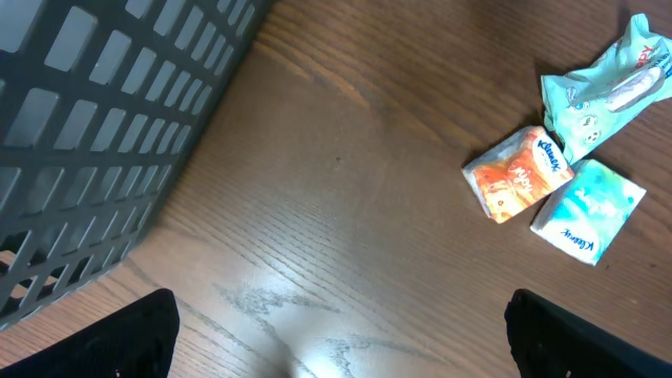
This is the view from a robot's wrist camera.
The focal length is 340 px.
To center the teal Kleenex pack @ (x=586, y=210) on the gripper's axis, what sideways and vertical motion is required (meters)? right by 0.200 meters, down by 0.062 meters
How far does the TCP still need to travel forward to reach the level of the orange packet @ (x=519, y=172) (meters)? 0.180 meters
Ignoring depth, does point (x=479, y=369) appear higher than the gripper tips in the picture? no
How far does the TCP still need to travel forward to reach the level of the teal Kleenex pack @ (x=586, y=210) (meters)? 0.167 meters
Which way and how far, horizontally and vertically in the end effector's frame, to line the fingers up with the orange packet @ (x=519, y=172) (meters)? right by 0.145 meters, down by 0.035 meters
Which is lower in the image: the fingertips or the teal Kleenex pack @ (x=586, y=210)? the fingertips
